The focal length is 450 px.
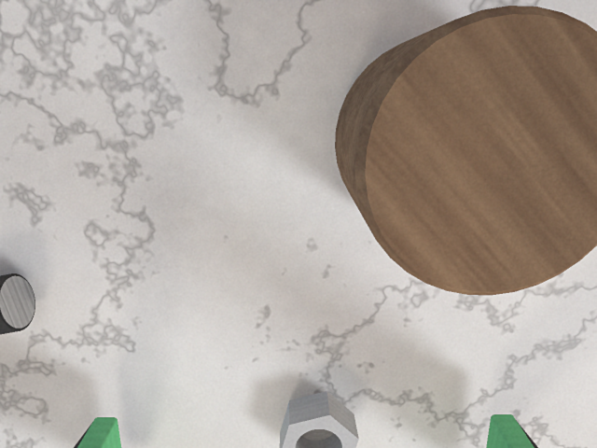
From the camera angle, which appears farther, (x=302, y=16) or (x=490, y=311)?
(x=490, y=311)

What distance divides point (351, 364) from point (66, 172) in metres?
0.089

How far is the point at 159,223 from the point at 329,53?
0.191ft

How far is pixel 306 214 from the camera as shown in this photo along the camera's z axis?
114mm

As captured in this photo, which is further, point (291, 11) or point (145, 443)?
point (145, 443)

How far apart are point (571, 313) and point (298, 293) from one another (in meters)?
0.074

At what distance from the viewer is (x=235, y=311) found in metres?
0.121

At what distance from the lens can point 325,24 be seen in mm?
102

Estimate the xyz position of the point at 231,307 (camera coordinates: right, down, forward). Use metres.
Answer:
(-0.018, 0.022, 0.121)

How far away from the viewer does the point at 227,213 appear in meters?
0.113

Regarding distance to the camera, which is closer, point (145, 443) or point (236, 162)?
point (236, 162)

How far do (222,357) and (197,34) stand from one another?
8.3cm

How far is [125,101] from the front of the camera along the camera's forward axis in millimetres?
105

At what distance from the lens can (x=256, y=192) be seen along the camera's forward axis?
0.112 m

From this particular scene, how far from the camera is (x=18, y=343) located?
0.123 meters

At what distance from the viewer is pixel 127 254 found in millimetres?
116

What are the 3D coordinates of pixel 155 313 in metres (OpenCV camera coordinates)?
(-0.038, 0.024, 0.121)
